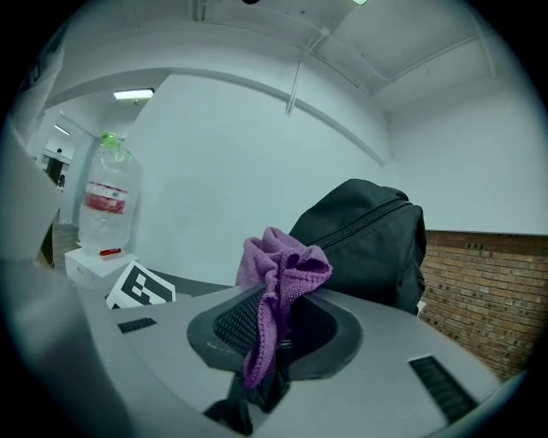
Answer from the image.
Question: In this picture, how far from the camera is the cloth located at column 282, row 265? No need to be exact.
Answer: Approximately 10 centimetres.

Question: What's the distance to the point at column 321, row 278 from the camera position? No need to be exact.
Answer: Close to 8 centimetres.

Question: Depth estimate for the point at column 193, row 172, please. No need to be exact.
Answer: That's 61 centimetres.

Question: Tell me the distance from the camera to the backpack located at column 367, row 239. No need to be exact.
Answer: It's 12 centimetres away.

